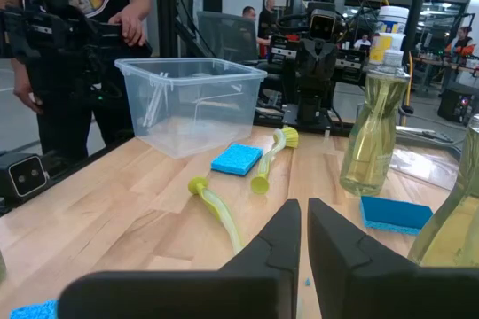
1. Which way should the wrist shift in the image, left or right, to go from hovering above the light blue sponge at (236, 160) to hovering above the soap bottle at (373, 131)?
right
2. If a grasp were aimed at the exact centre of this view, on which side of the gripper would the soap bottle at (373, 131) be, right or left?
right
